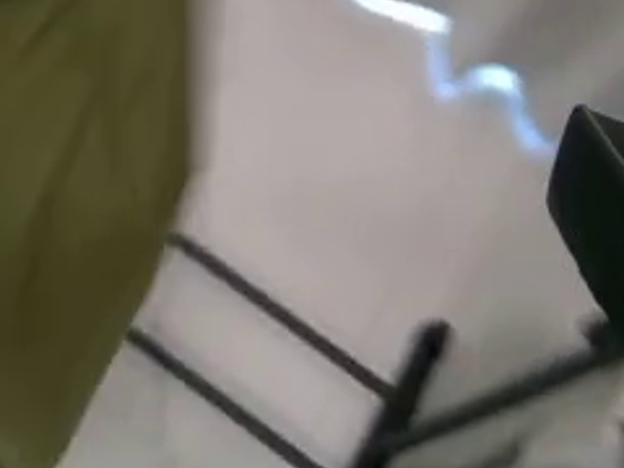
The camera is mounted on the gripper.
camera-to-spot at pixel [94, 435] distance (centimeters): 97.8
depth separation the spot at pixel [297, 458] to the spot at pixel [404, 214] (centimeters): 20.8
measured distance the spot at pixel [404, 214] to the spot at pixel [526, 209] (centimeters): 20.5
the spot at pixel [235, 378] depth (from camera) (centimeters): 107.1
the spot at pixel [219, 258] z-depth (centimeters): 112.5
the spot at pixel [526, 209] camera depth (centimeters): 134.5
